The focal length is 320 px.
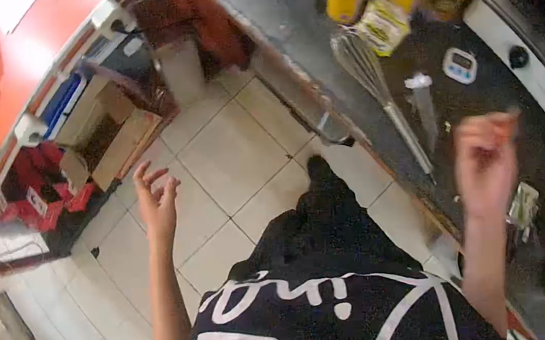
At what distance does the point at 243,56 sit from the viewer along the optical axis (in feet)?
4.211

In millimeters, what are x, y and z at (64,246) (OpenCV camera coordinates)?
(-1246, 489, 1545)

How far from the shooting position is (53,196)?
4.043ft

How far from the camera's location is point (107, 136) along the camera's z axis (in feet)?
3.945

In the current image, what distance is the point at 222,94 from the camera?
1.371 meters

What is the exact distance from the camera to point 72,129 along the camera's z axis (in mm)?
1148

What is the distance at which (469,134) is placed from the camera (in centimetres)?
29.9

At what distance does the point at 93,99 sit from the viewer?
1.141m

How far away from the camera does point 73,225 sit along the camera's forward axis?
1.437 m

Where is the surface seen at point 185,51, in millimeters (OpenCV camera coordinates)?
(-374, -493, 1224)

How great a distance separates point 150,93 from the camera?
1197mm
